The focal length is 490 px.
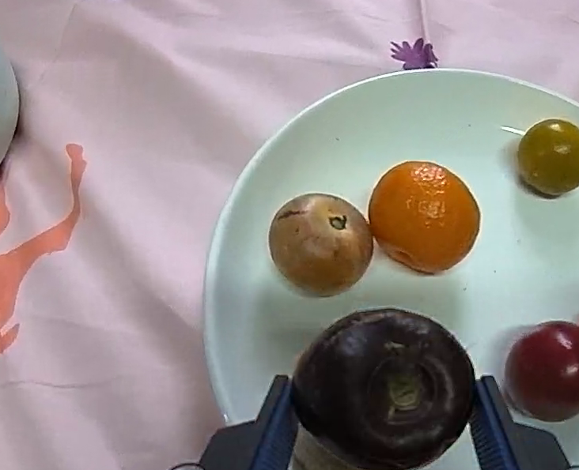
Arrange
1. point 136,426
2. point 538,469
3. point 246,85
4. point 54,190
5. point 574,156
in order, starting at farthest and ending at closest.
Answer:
point 246,85
point 54,190
point 574,156
point 136,426
point 538,469

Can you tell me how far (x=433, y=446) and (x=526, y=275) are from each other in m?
0.134

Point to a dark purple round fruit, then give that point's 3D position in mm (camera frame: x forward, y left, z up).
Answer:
(384, 400), at (103, -21, -37)

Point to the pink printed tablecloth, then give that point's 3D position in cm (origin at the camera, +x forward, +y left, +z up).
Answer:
(106,78), at (26.7, 11.2, 9.3)

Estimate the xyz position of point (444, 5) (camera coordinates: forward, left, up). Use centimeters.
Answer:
(30.7, -10.3, 16.6)

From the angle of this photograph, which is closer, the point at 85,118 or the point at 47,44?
the point at 85,118

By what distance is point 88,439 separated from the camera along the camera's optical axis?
0.566 feet

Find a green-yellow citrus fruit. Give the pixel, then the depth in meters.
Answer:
(554, 156), 0.208 meters

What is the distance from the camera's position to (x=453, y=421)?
0.103 meters

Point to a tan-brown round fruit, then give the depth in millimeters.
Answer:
(321, 244), 180 millimeters

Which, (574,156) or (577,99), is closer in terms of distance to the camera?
(574,156)

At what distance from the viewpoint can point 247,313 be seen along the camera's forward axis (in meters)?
0.185

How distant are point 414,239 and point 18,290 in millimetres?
181

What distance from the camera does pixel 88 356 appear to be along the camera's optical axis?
19.0 cm

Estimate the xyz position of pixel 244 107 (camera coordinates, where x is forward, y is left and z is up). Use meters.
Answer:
(0.253, 0.025, 0.067)

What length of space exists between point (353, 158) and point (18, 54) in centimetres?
24.8

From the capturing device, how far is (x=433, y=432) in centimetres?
10.1

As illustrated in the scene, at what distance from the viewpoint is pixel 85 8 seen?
30.0cm

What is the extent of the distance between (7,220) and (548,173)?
0.276m

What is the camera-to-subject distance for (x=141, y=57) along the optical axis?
0.269 meters

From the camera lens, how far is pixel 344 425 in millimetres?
103

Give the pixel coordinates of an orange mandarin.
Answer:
(424, 215)
